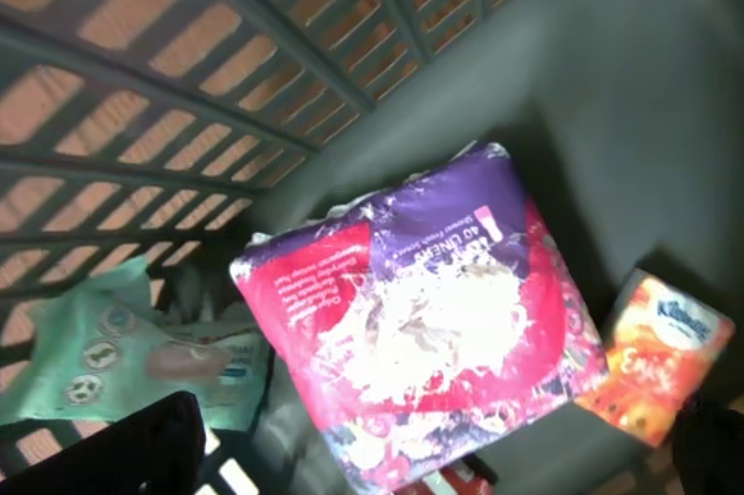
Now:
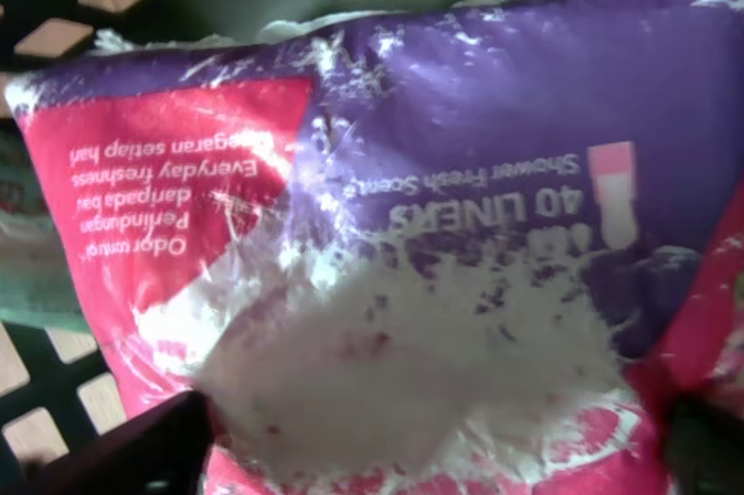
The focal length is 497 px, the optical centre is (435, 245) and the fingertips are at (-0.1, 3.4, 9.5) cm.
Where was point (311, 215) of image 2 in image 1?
[382, 270]
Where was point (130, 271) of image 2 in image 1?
[317, 318]
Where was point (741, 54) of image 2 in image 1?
[508, 167]
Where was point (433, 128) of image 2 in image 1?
[418, 222]
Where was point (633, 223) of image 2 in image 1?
[498, 230]
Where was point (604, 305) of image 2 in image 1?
[502, 261]
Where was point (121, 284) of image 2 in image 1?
[312, 326]
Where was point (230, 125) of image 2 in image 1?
[341, 247]
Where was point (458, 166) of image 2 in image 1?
[431, 232]
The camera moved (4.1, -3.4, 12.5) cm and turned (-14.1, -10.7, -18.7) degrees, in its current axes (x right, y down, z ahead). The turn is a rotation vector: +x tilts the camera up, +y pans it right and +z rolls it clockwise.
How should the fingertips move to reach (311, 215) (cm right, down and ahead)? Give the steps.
In image 1: (382, 270)
Lens distortion: small
Without the rotation = (382, 270) rotated by (14.1, 10.7, 18.7) degrees = (489, 145)
Shift in x = 489 - 311 = 178 px
Pixels from centre = 489 - 435 = 54 px
Depth = (focal length * move right - pixels from centre * move ahead) / shift = (497 * 4.1 - 54 * 12.5) / 178 = (2037.7 - 675) / 178 = 1362.7 / 178 = 7.7 cm
Right of the camera = (x - centre x) * depth / focal length = (311 - 435) * 7.7 / 497 = -1.9 cm
Down from the camera = (y - centre y) * depth / focal length = (215 - 245) * 7.7 / 497 = -0.5 cm
Offset = (right, down, depth) - fingertips = (-1.9, -0.5, 7.7) - (-0.1, 3.4, 9.5) = (-1.8, -3.9, -1.8) cm
If I closed now, would that point be between the fingertips? no
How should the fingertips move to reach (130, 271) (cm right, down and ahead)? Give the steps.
In image 1: (317, 318)
Lens distortion: small
Without the rotation = (317, 318) rotated by (14.1, 10.7, 18.7) degrees = (414, 171)
Shift in x = 414 - 130 = 284 px
Pixels from centre = 414 - 435 = -21 px
Depth = (focal length * move right - pixels from centre * move ahead) / shift = (497 * 4.1 - (-21) * 12.5) / 284 = (2037.7 - (-262.5)) / 284 = 2300.2 / 284 = 8.1 cm
Right of the camera = (x - centre x) * depth / focal length = (130 - 435) * 8.1 / 497 = -5.0 cm
Down from the camera = (y - centre y) * depth / focal length = (271 - 245) * 8.1 / 497 = 0.4 cm
Offset = (right, down, depth) - fingertips = (-5.0, 0.4, 8.1) - (-0.1, 3.4, 9.5) = (-4.9, -3.0, -1.4) cm
If I closed now, would that point be between the fingertips? no
